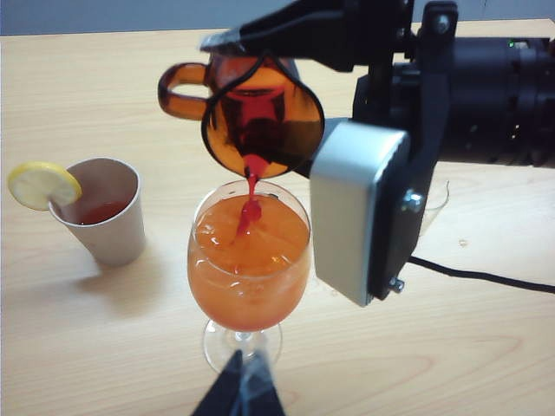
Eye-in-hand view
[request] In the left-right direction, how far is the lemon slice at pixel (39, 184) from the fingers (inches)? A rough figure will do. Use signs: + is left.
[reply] 8
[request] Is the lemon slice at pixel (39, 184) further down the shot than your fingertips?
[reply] no
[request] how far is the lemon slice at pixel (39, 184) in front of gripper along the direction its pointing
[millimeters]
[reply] 228
